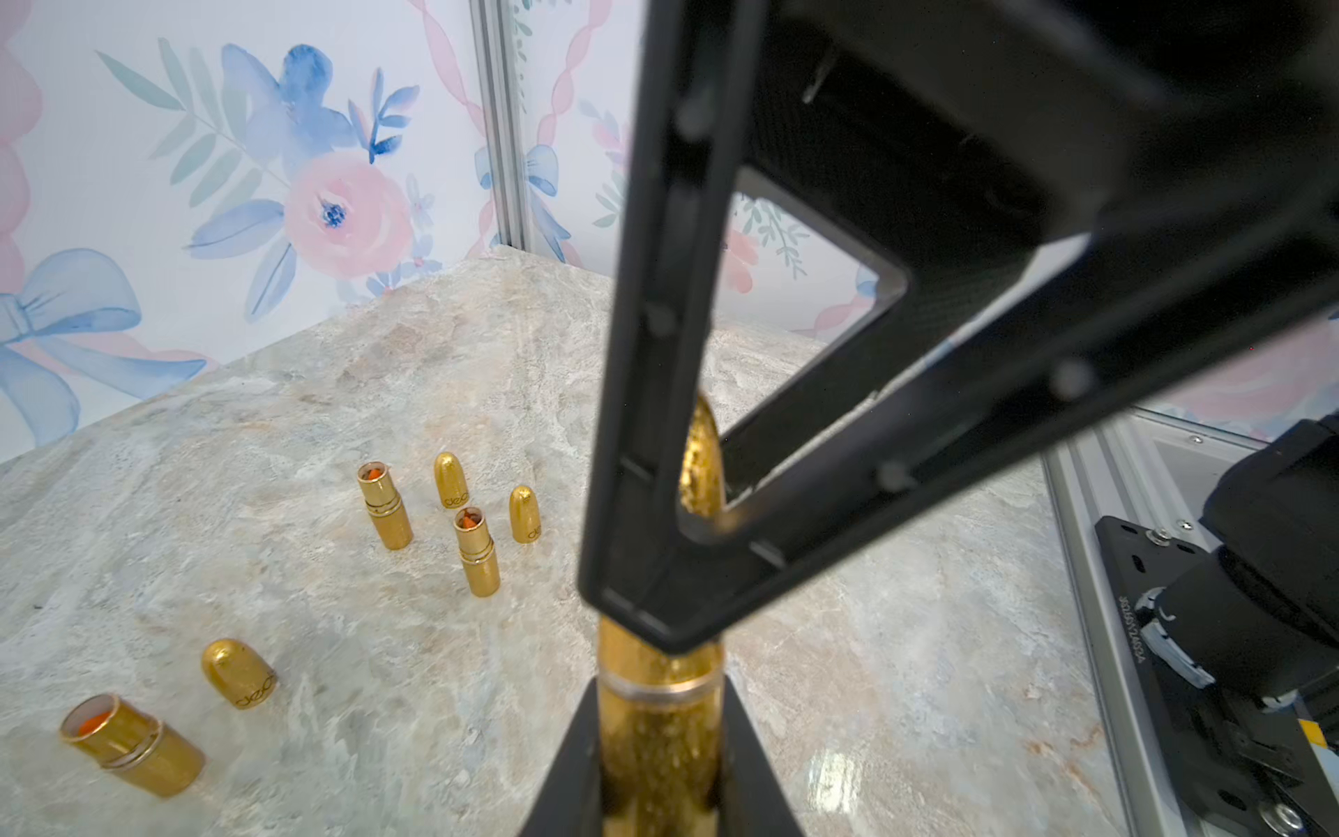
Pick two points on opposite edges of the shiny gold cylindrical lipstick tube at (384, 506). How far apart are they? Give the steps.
True span: about 5.7 cm
Edge pixels: (366, 462), (402, 548)
Span in pixels = sqrt((402 - 366)^2 + (548 - 462)^2) = 93 px
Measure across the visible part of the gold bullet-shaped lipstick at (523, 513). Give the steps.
True span: about 3.6 cm
Edge pixels: (520, 486), (528, 542)
Span in pixels = sqrt((528 - 520)^2 + (542 - 486)^2) = 57 px
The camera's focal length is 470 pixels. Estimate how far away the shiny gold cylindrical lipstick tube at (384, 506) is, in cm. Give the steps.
Distance from the camera = focal length * true span / span in pixels = 470 * 5.7 / 93 = 28.8 cm
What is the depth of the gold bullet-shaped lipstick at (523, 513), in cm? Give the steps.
Distance from the camera = focal length * true span / span in pixels = 470 * 3.6 / 57 = 29.7 cm
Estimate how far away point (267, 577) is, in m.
0.28
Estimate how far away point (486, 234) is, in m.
0.66
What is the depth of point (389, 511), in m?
0.29
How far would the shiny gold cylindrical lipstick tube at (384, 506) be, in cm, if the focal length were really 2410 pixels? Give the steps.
Distance from the camera = focal length * true span / span in pixels = 2410 * 5.7 / 93 = 147.7 cm
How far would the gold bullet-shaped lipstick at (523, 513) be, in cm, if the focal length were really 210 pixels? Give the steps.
Distance from the camera = focal length * true span / span in pixels = 210 * 3.6 / 57 = 13.3 cm
